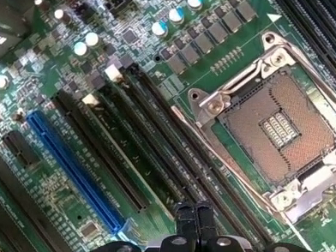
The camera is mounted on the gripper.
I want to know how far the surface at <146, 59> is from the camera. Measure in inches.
8.2 in.
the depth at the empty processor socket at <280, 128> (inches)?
8.0 in.
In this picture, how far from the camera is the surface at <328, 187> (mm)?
194 mm.
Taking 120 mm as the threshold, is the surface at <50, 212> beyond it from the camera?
Yes.
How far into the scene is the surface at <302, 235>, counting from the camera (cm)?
20.8 cm.
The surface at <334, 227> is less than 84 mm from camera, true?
No.
